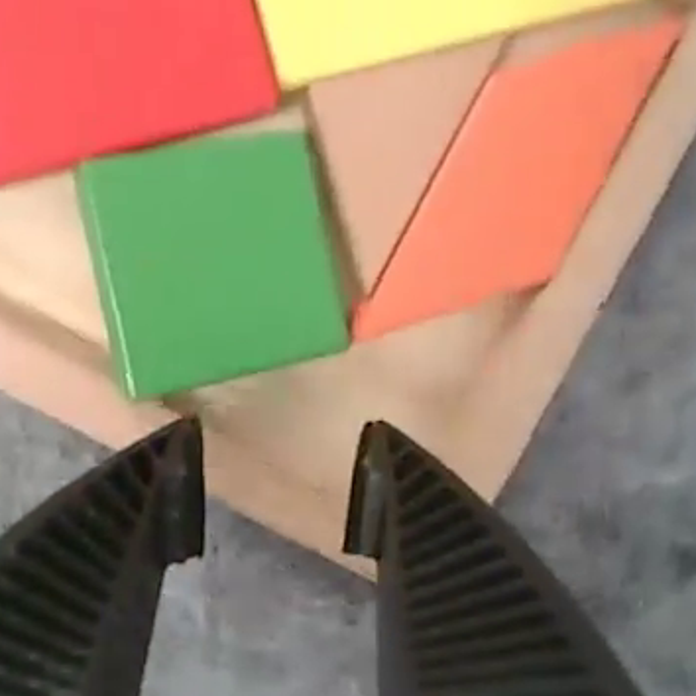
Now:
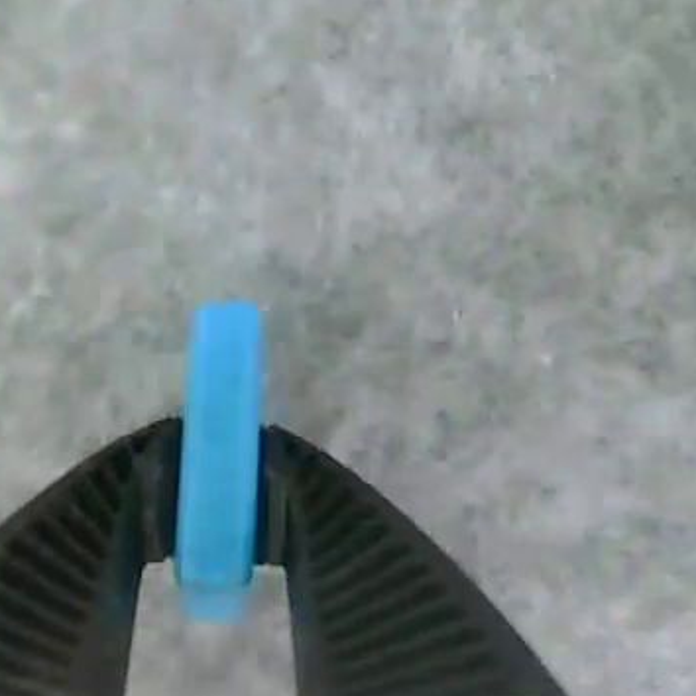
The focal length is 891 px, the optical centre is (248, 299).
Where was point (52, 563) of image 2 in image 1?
on the gripper
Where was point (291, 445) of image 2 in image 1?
on the gripper
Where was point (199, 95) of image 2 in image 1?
out of view
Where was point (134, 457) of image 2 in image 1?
on the gripper
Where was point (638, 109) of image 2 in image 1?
out of view
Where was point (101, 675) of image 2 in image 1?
on the gripper
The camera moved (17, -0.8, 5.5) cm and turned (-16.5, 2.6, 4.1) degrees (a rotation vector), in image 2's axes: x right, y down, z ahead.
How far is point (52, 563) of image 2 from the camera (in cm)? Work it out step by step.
In image 1: it moves with the camera, so can't triangulate
Depth ≈ 9.8 cm
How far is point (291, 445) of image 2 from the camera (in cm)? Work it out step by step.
In image 1: it moves with the camera, so can't triangulate
Depth ≈ 12.2 cm
